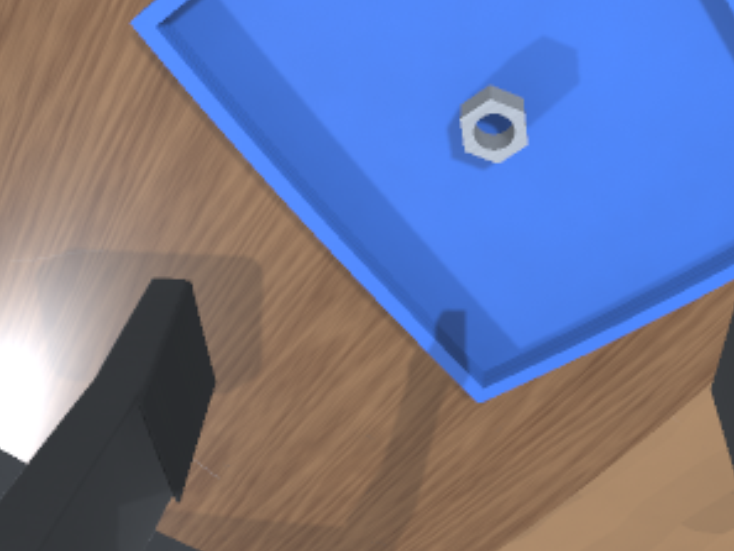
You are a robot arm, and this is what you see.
### Tell me the distance from the viewpoint to the tray at 537,3.
(a) 0.025 m
(b) 0.222 m
(c) 0.107 m
(d) 0.052 m
b

### Need depth of point 554,119 from the camera.
(a) 0.135 m
(b) 0.245 m
b

### For this photo, is the nut at 493,142 or point 1,184 closer to the camera?
(a) point 1,184
(b) the nut at 493,142
b

### How far back from the lens is point 1,63?
(a) 0.263 m
(b) 0.479 m
a

### Now find how far the tray at 537,3 is from the nut at 493,142.
(a) 0.046 m
(b) 0.031 m
a

